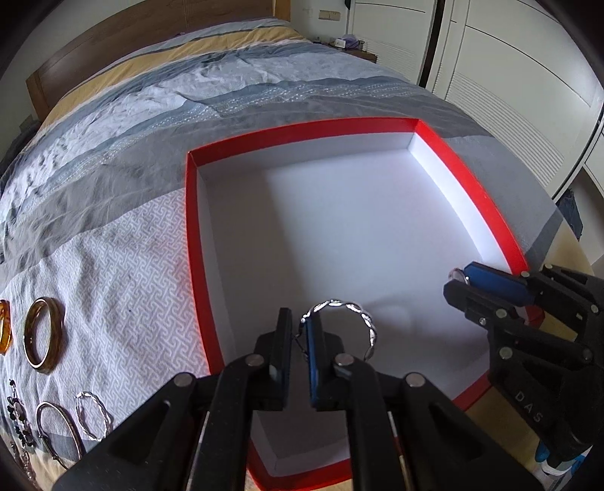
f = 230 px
please estimate depth for point x=420, y=158
(Unit: inches) No need to be exact.
about 7 in
In terms of depth, which comes first from the camera: point x=198, y=186 or point x=390, y=108?
point x=198, y=186
Tell me the distance from the viewpoint to point x=407, y=228. (Unit: inches) No need to be exact.
about 6 in
How far is point x=211, y=365 from me, looking through this camera, in inches? No need to be exact.
about 3 in
What distance separates point x=219, y=195 from the camera, in inches? No need to be exact.
about 6 in
How long would a straight line from point x=420, y=158 to point x=211, y=365 be, in inches? No need to be exact.
about 9 in
how far away is point x=118, y=257 from the camera in this shot
(Unit: inches) No need to be exact.
about 6 in
